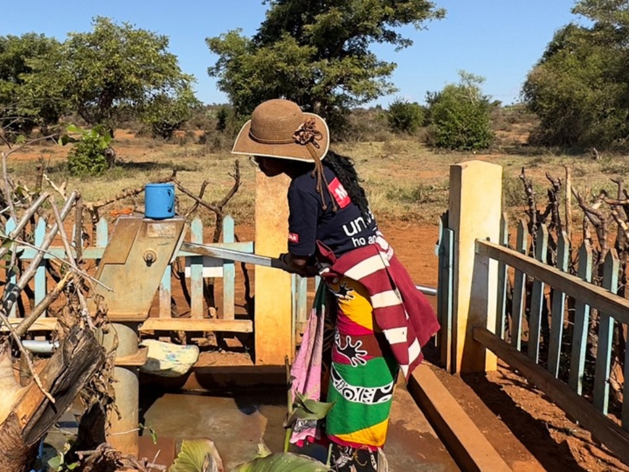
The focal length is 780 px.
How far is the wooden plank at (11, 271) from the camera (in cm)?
208.2
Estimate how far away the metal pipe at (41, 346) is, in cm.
346.7
